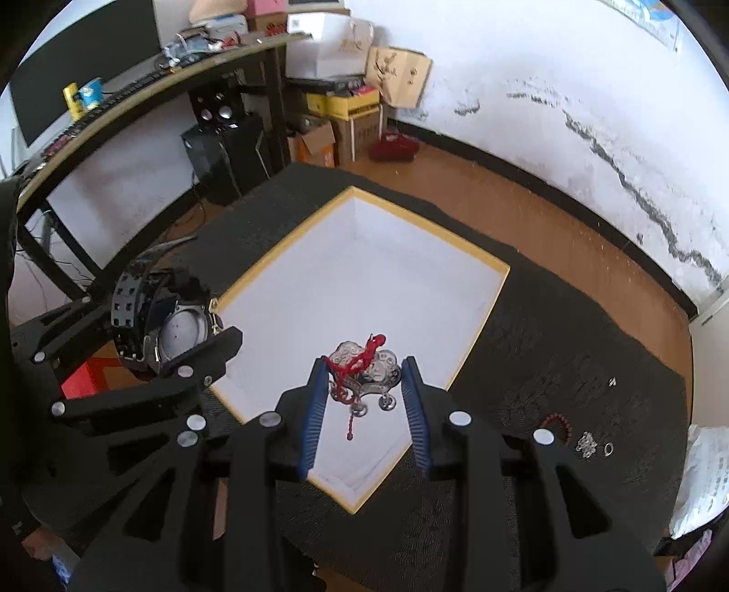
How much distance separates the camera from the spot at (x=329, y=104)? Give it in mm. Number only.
1061
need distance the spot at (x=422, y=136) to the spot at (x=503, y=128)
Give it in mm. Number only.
514
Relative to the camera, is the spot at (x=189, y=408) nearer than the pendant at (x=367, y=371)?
Yes
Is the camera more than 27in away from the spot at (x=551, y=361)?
No
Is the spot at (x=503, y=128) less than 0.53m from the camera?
No
